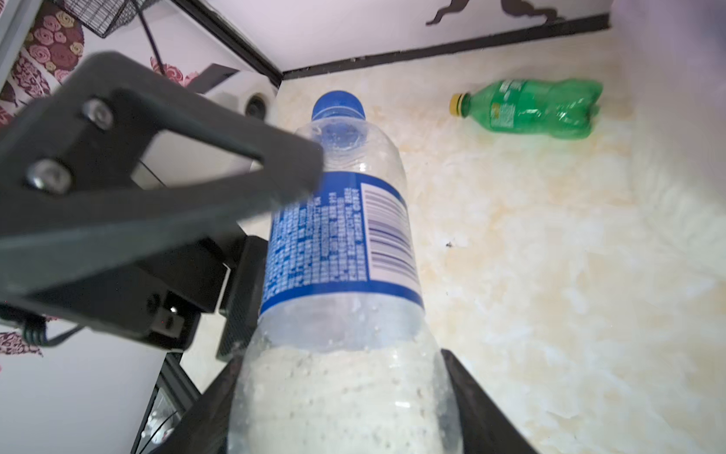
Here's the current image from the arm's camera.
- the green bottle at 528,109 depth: 13.4 in.
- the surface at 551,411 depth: 12.6 in.
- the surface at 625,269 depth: 12.3 in.
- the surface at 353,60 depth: 24.2 in.
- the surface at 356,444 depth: 2.5 in.
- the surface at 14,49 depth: 15.4 in.
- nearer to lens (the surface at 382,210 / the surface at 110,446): The surface at 382,210.
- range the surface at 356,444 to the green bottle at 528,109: 14.8 in.
